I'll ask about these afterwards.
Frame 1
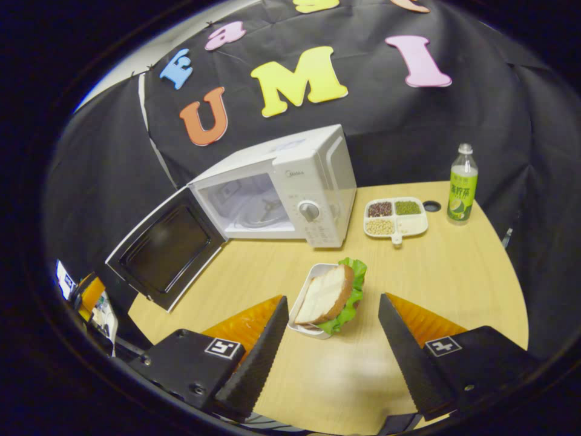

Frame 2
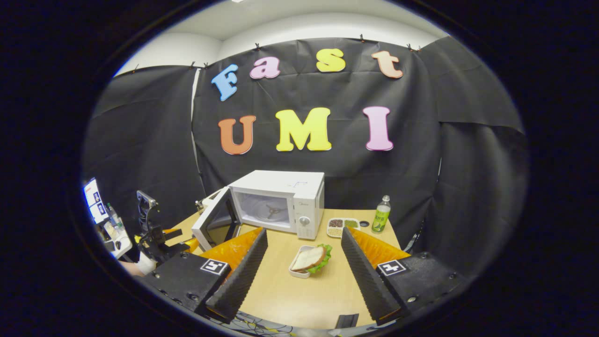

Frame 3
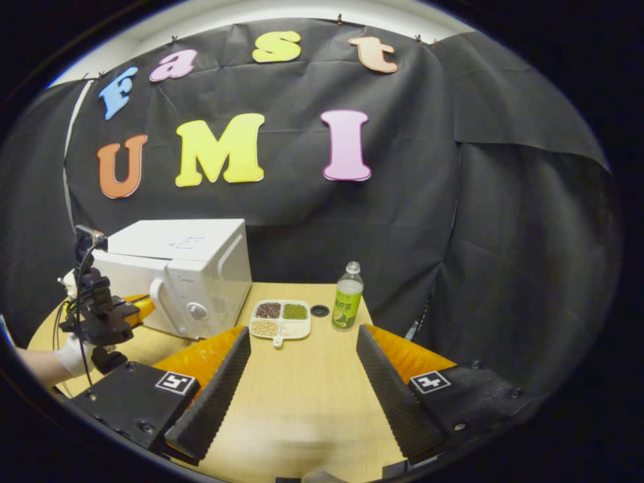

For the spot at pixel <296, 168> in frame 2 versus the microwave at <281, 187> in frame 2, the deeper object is the spot at pixel <296, 168> in frame 2.
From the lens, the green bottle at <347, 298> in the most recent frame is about 48.3cm away.
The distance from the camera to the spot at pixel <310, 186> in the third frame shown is 73.7cm.
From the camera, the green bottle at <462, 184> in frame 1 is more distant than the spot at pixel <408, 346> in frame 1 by 22.8cm.
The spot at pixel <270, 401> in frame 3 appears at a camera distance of 30.1cm.
